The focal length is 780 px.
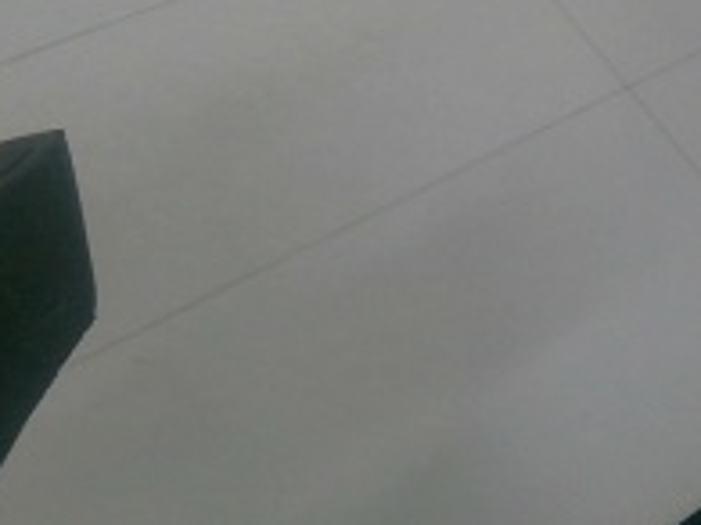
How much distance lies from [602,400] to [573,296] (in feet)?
0.09

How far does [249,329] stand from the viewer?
0.660ft

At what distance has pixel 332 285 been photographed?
8.11 inches

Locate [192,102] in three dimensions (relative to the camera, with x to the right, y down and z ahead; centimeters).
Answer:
(-4.5, -4.6, 22.7)

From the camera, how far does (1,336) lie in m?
0.07

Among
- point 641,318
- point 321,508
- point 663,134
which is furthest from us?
point 663,134

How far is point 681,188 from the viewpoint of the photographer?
220 mm

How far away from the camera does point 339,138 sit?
22.4 cm

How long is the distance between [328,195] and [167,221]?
4.3cm

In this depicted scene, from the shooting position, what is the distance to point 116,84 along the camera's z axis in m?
0.23

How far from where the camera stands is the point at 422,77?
23.4 cm

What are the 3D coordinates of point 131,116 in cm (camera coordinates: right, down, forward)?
(-6.1, -4.1, 22.5)

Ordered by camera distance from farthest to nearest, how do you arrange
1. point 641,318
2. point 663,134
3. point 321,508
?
point 663,134 > point 641,318 > point 321,508

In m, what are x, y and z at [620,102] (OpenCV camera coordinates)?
(0.083, -0.049, 0.232)

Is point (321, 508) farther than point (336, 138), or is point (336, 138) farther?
point (336, 138)

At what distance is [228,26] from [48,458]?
0.430 feet

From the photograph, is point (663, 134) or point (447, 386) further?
point (663, 134)

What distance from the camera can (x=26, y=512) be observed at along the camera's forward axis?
0.18 meters

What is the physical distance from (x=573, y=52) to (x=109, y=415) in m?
0.17

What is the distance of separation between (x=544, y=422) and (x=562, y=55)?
11.6 centimetres

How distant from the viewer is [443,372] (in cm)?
19.7

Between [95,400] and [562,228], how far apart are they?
0.13m

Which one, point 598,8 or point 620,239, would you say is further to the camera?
point 598,8
